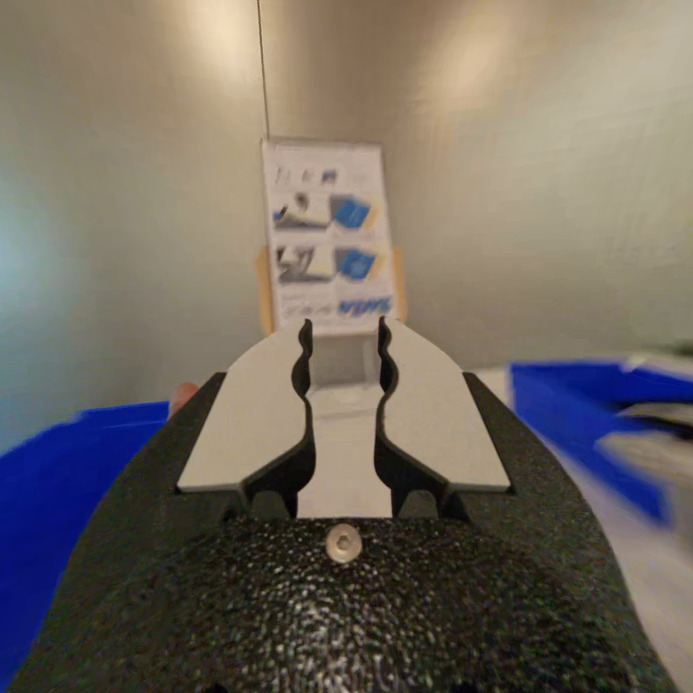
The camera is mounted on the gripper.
Ranking the wooden clipboard stand at (330, 240) and the white table at (345, 483) by distance from the camera, which comes out farther? -> the wooden clipboard stand
Estimate the real-world distance between the wooden clipboard stand at (330, 240) and the white table at (345, 483). Give it in millimetres. -> approximately 520 mm
Is the separation between the spot at pixel (264, 448) and the camera under 33 mm? -> no
How far does the spot at pixel (156, 335) lie from the point of view of this shot? Give it in millimetres. -> approximately 669 mm
Estimate how far from the lens the spot at pixel (467, 321) is. Give it in millimetres. -> approximately 821 mm
depth of the spot at pixel (534, 393)
Give it in millimetres. -> approximately 454 mm
Between the spot at pixel (31, 578) and the spot at pixel (129, 482), which is at greater depth? -> the spot at pixel (31, 578)
Estimate the camera's range to the spot at pixel (280, 90). Give it in millimetres. -> approximately 646 mm
